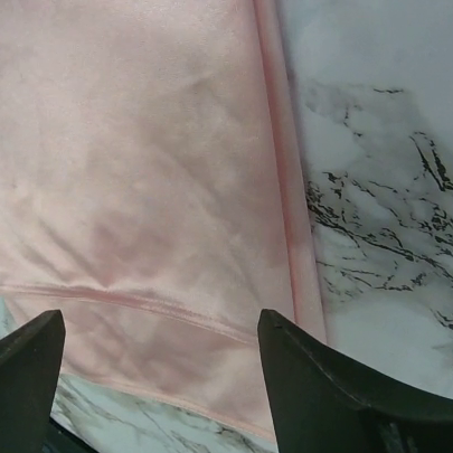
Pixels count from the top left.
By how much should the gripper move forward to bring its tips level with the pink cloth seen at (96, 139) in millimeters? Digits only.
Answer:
91
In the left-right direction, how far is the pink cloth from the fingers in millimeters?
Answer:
left: 30
